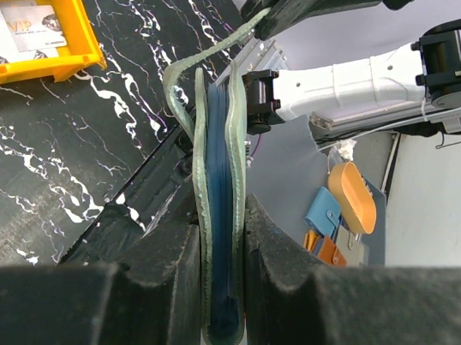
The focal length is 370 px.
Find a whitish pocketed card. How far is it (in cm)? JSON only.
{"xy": [32, 21], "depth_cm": 44.8}
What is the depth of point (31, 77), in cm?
43.0
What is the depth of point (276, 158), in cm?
76.5
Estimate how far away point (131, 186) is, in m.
0.513
